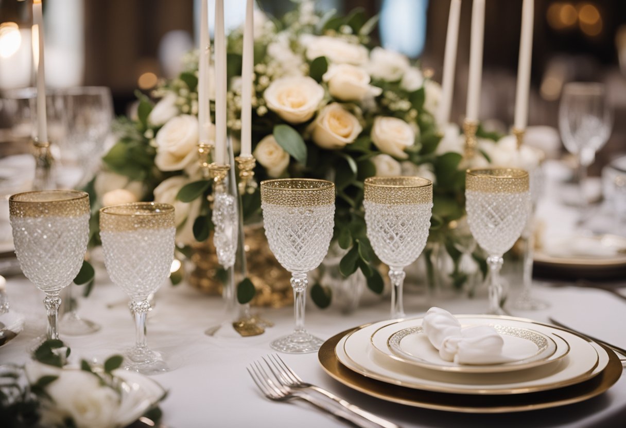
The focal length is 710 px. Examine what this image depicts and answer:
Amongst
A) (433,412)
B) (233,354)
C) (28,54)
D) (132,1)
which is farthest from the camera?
(132,1)

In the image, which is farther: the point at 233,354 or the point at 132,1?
the point at 132,1

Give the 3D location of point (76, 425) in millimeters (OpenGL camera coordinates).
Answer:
(-279, -249, -841)

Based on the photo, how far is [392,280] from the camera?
4.35 feet

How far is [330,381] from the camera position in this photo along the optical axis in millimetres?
1092

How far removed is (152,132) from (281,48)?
350 millimetres

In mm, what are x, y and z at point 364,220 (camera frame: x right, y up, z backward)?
(104, -14, -1448)

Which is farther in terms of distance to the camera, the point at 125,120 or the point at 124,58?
the point at 124,58

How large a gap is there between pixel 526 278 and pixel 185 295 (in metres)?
0.76

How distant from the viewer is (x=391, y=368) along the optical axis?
1029 mm

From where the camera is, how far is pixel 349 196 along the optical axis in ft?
4.97

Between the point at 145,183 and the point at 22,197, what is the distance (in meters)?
0.42

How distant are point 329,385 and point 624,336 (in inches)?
23.5

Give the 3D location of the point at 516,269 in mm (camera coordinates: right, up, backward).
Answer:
(457, -125, -1604)

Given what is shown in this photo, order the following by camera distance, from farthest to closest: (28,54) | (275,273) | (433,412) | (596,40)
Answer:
1. (596,40)
2. (28,54)
3. (275,273)
4. (433,412)

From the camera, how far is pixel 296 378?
1052 mm

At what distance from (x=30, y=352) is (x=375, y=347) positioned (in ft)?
1.97

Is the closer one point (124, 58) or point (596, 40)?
point (124, 58)

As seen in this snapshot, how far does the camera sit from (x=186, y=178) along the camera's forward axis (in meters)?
1.52

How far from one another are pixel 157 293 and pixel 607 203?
145cm

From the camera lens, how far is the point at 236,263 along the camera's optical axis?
4.63 ft

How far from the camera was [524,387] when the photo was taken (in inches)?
37.4

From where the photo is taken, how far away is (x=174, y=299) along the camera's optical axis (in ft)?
5.22
